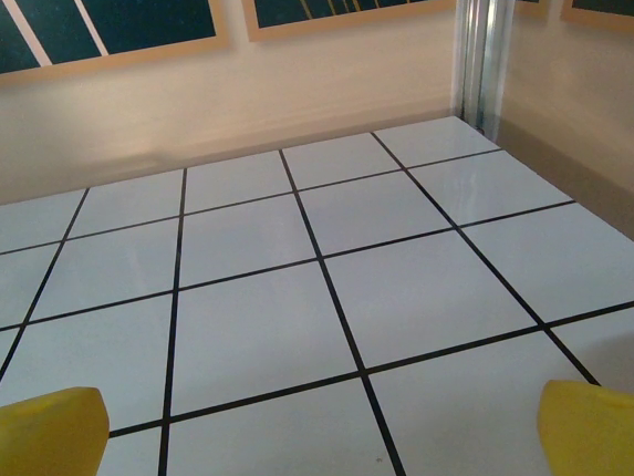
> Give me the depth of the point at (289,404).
211 millimeters
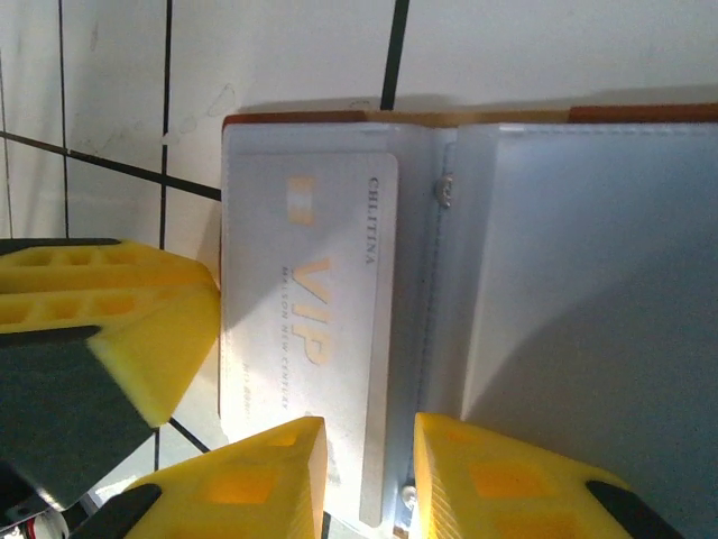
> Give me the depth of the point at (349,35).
108 millimeters
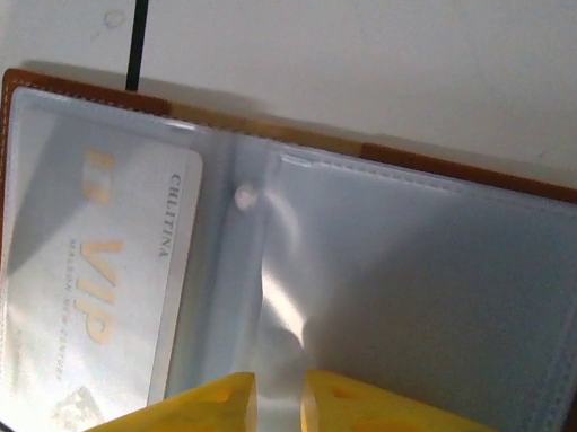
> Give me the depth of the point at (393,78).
86 millimeters
